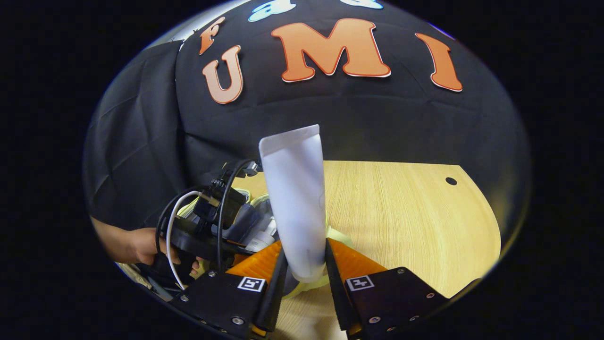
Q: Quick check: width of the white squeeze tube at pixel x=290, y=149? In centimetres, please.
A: Roughly 3.4 centimetres.
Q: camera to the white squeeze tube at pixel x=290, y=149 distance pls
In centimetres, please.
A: Roughly 7.7 centimetres.
